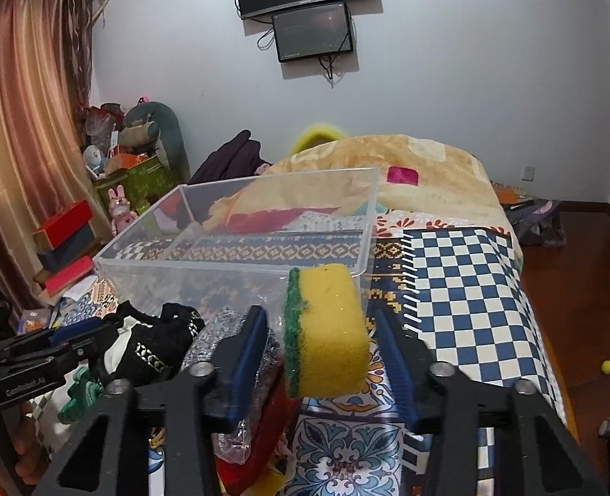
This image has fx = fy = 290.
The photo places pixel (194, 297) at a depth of 0.7ft.
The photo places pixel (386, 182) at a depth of 2.3ft.
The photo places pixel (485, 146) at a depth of 4.4ft.
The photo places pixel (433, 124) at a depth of 4.5ft.
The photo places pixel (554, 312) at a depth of 2.7ft.
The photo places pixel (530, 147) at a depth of 4.1ft.
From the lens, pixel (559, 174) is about 4.1ft away.
